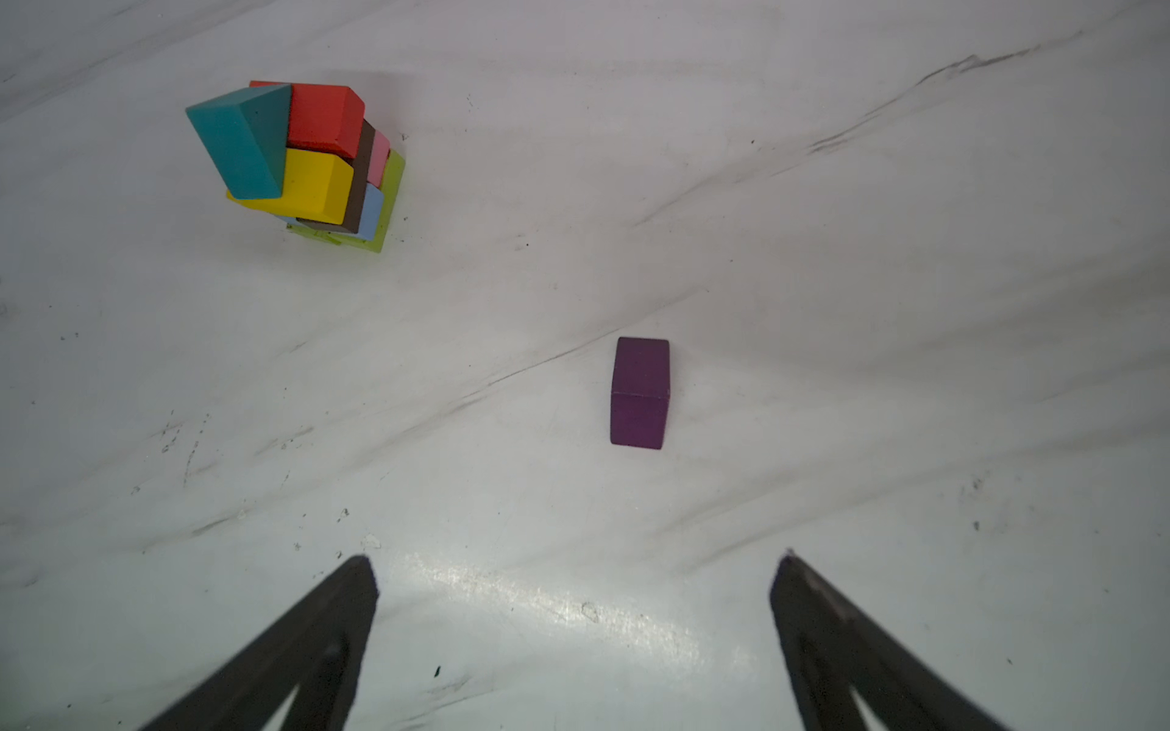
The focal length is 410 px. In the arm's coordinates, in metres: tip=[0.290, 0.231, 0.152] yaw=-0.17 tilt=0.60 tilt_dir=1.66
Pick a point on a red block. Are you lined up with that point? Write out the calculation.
Red block: at (326, 113)
Spot straight below the gripper: (609, 469)
Offset right in the image ~ -0.140 m
Offset up in the image ~ 0.177 m
Image right, in the arm's axes = (cos(yaw), sin(yaw)) = (cos(-0.17), sin(-0.17)) = (0.986, -0.169)
Image up, in the arm's axes = (-sin(yaw), cos(yaw)) = (0.169, 0.986)
Move = offset right * image right + offset up * image up = -0.140 * (0.986, -0.169) + 0.177 * (0.169, 0.986) = (-0.108, 0.198) m
New position = tip + move = (0.290, 0.231) + (-0.108, 0.198) = (0.182, 0.429) m
Length of the move = sqrt((-0.108)**2 + 0.198**2) = 0.226 m
Lined up (within 0.02 m)? 0.226 >= 0.02, so no
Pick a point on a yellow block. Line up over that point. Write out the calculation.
Yellow block: at (319, 176)
Spot straight below the gripper: (609, 469)
Offset right in the image ~ -0.143 m
Offset up in the image ~ 0.145 m
Image right, in the arm's axes = (cos(yaw), sin(yaw)) = (cos(-0.17), sin(-0.17)) = (0.986, -0.169)
Image up, in the arm's axes = (-sin(yaw), cos(yaw)) = (0.169, 0.986)
Move = offset right * image right + offset up * image up = -0.143 * (0.986, -0.169) + 0.145 * (0.169, 0.986) = (-0.116, 0.167) m
New position = tip + move = (0.290, 0.231) + (-0.116, 0.167) = (0.174, 0.398) m
Length of the move = sqrt((-0.116)**2 + 0.167**2) = 0.203 m
Lined up before the move (within 0.02 m)? 0.203 >= 0.02, so no
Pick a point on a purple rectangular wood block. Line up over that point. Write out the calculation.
Purple rectangular wood block: at (640, 394)
Spot straight below the gripper: (609, 469)
Offset right in the image ~ 0.019 m
Offset up in the image ~ 0.040 m
Image right, in the arm's axes = (cos(yaw), sin(yaw)) = (cos(-0.17), sin(-0.17)) = (0.986, -0.169)
Image up, in the arm's axes = (-sin(yaw), cos(yaw)) = (0.169, 0.986)
Move = offset right * image right + offset up * image up = 0.019 * (0.986, -0.169) + 0.040 * (0.169, 0.986) = (0.025, 0.036) m
New position = tip + move = (0.290, 0.231) + (0.025, 0.036) = (0.315, 0.267) m
Length of the move = sqrt(0.025**2 + 0.036**2) = 0.044 m
Lined up before the move (within 0.02 m)? 0.044 >= 0.02, so no
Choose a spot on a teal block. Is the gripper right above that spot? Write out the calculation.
Teal block: at (241, 123)
Spot straight below the gripper: (609, 469)
Offset right in the image ~ -0.166 m
Offset up in the image ~ 0.160 m
Image right, in the arm's axes = (cos(yaw), sin(yaw)) = (cos(-0.17), sin(-0.17)) = (0.986, -0.169)
Image up, in the arm's axes = (-sin(yaw), cos(yaw)) = (0.169, 0.986)
Move = offset right * image right + offset up * image up = -0.166 * (0.986, -0.169) + 0.160 * (0.169, 0.986) = (-0.137, 0.186) m
New position = tip + move = (0.290, 0.231) + (-0.137, 0.186) = (0.153, 0.417) m
Length of the move = sqrt((-0.137)**2 + 0.186**2) = 0.231 m
Lined up (within 0.02 m)? 0.231 >= 0.02, so no
